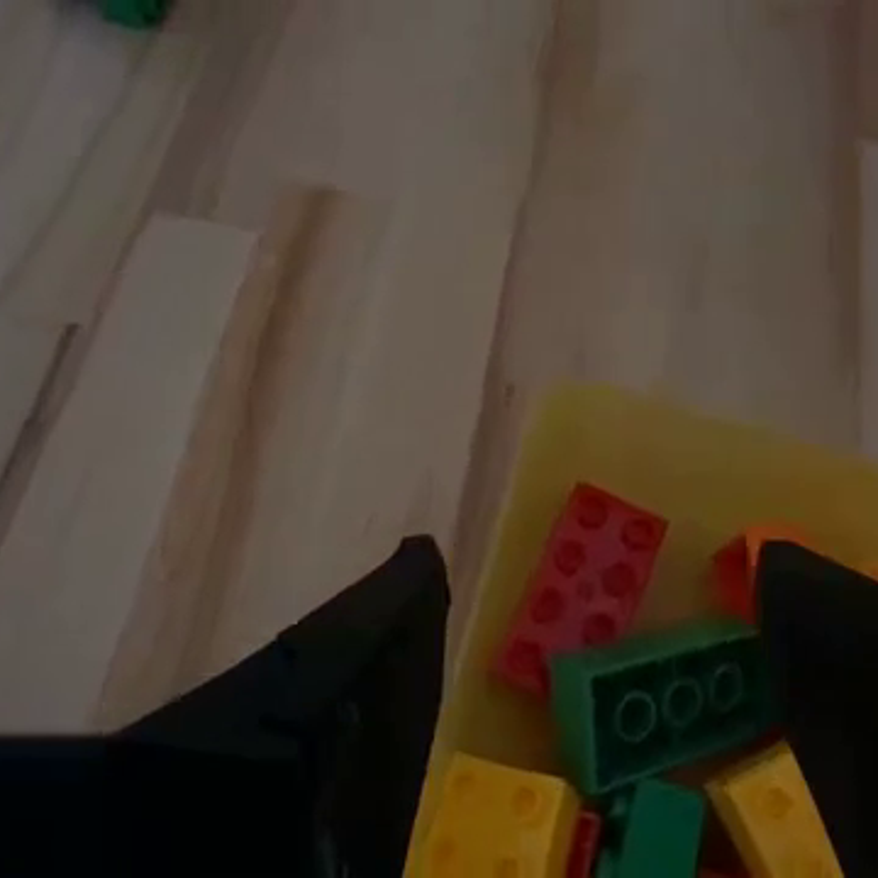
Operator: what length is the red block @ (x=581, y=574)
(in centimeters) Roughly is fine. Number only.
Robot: 6
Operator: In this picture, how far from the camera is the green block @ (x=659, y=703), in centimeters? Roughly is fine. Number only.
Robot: 21
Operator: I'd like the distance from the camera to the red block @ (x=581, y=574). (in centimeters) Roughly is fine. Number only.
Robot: 23
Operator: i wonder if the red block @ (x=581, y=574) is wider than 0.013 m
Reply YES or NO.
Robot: YES.
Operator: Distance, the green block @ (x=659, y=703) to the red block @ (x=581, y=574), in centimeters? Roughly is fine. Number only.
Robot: 4
